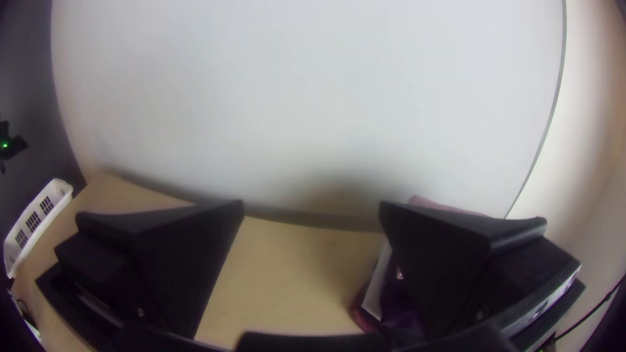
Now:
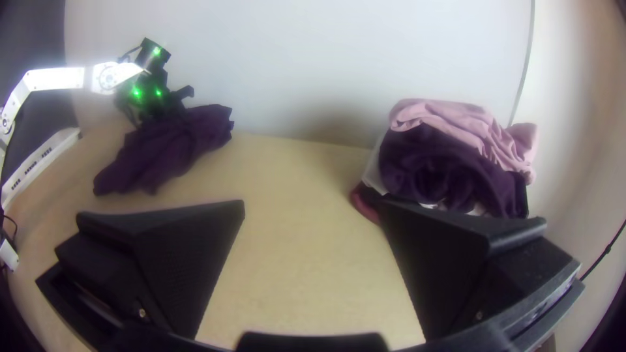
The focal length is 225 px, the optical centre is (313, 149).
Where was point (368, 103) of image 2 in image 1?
[375, 174]
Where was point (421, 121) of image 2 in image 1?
hidden
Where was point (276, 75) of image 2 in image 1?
[267, 144]
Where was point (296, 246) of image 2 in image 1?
out of view
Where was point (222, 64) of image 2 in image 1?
[205, 128]
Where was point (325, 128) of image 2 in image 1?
[327, 198]
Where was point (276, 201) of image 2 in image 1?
[273, 316]
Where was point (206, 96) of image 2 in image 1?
[193, 159]
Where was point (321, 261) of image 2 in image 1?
out of view
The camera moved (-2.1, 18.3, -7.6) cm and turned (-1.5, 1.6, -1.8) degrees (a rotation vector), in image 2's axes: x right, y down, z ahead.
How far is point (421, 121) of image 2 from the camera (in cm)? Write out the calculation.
Match in image 1: hidden, so can't triangulate
Estimated depth ≈ 29.5 cm
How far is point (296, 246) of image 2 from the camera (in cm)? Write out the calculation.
Match in image 1: out of view, so can't triangulate
Estimated depth ≈ 30.2 cm
